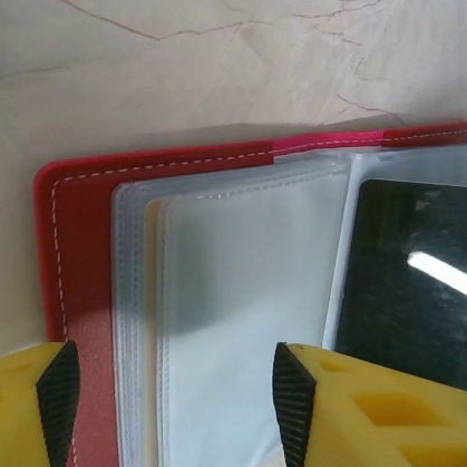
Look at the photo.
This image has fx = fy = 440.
Question: Should the gripper go up or down in the onboard camera view so it's aimed squarely at the stitched red cover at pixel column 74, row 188?
Answer: Up.

Question: Figure out whether the stitched red cover lies left or right of the hand.
Answer: Left.

Question: Going 34 mm along the direction the fingers point: short of the stitched red cover still? Reply YES or NO.
Answer: NO.

